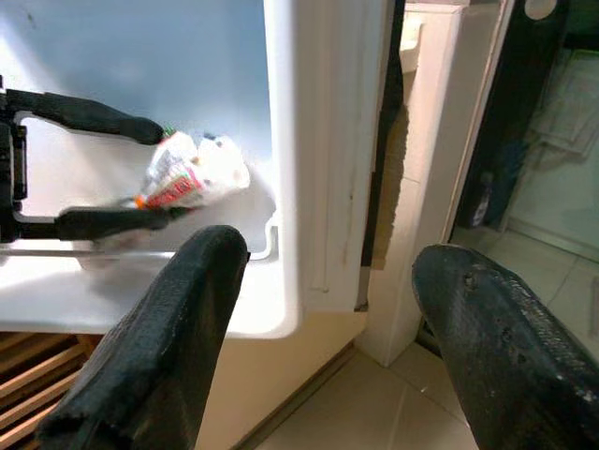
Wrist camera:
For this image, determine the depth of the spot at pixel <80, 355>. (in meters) 0.488
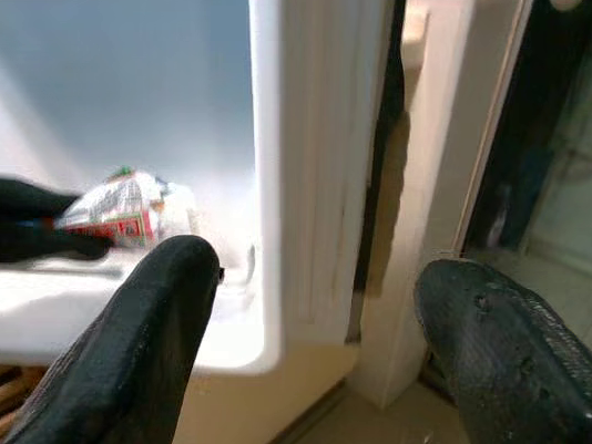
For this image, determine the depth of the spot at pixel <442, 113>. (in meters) 0.655
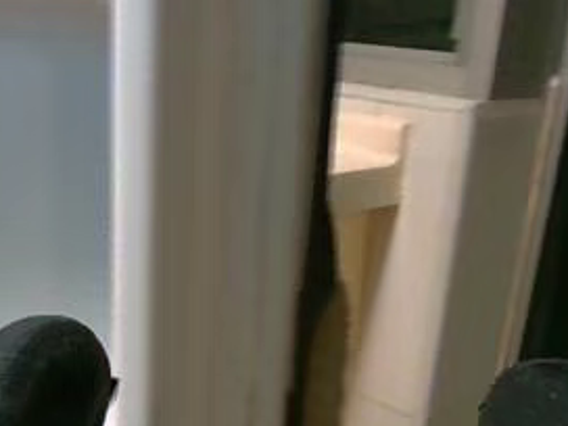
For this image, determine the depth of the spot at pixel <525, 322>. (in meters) 0.842
